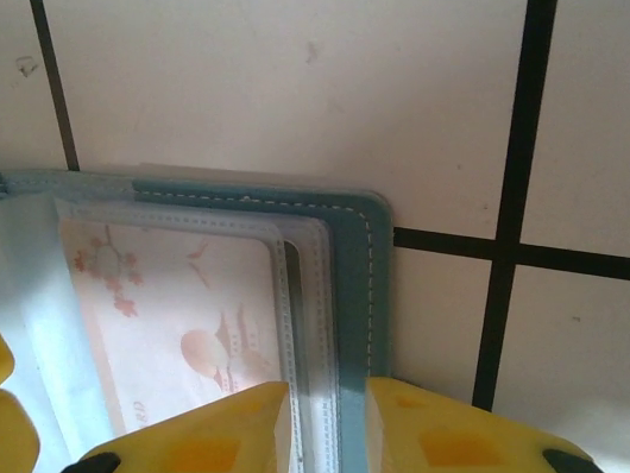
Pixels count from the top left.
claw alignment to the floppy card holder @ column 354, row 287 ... right: 0.01 m, up: 0.02 m
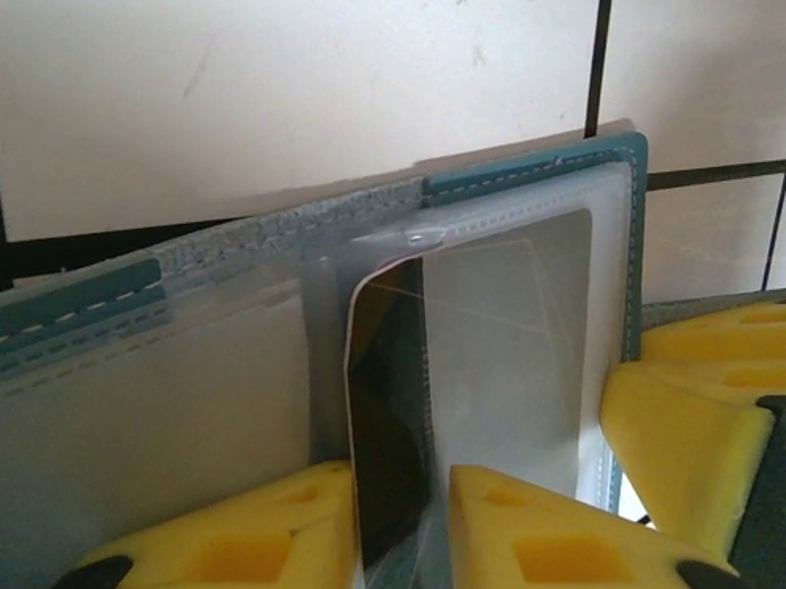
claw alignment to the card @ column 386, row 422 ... left: 0.00 m, up: 0.01 m
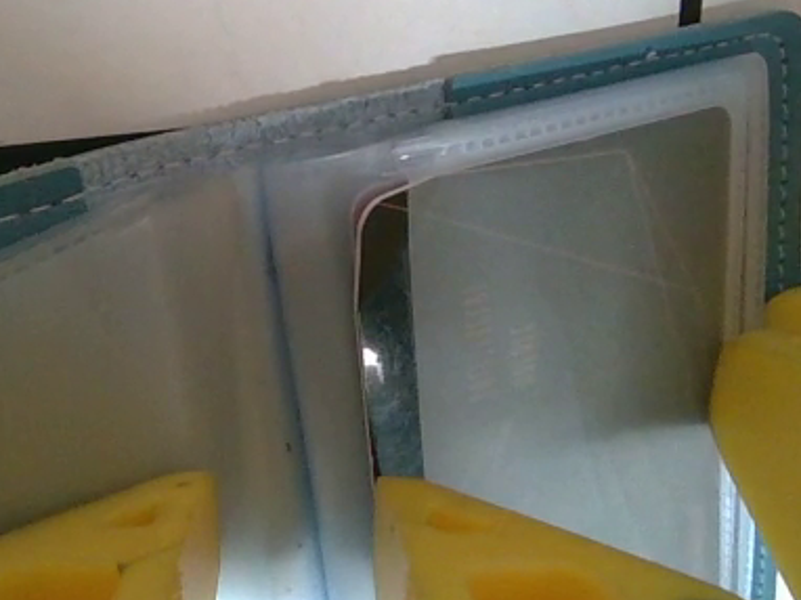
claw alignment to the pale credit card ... right: 0.03 m, up: 0.01 m
